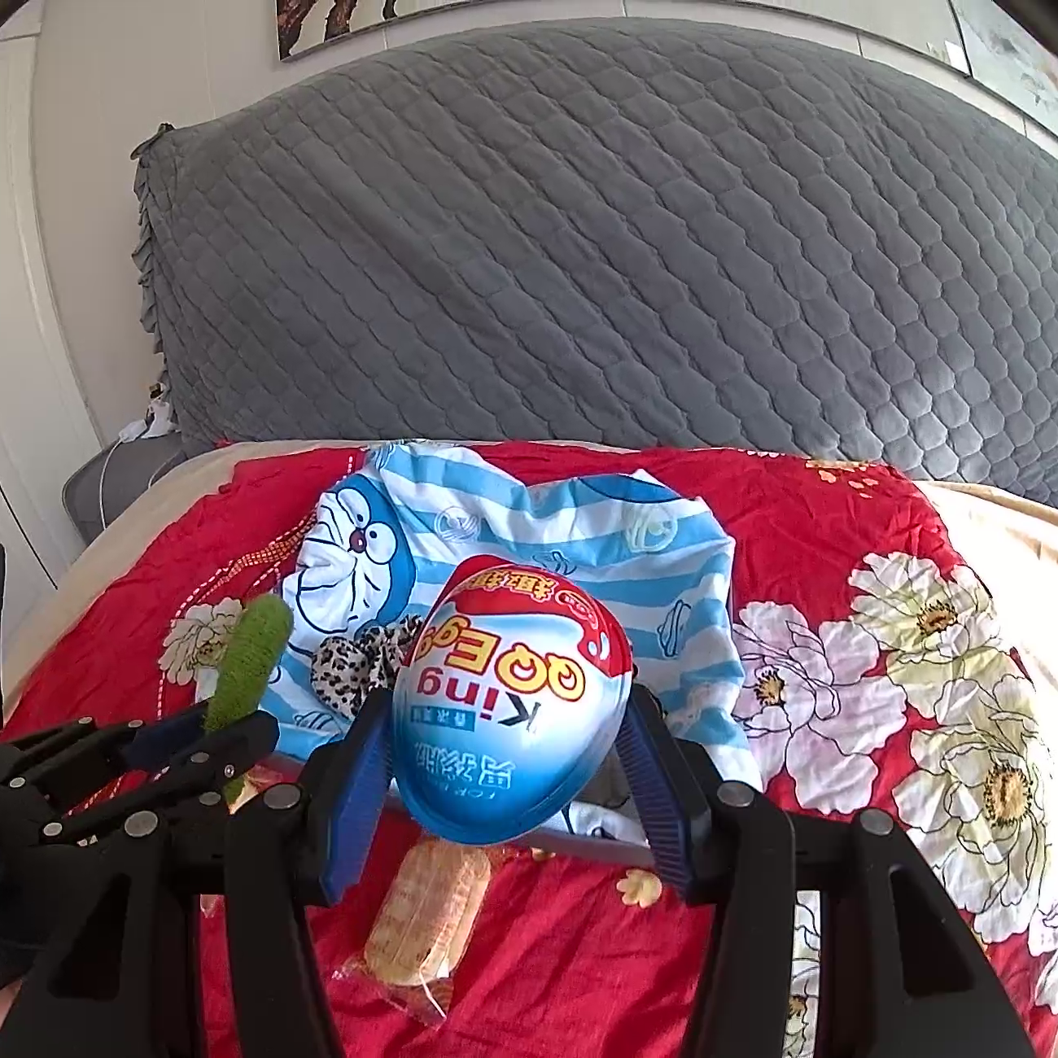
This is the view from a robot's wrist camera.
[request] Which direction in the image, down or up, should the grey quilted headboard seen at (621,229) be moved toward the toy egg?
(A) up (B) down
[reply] B
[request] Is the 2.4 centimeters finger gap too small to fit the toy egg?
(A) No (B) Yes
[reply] B
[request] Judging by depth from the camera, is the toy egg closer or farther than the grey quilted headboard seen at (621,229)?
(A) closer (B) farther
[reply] A
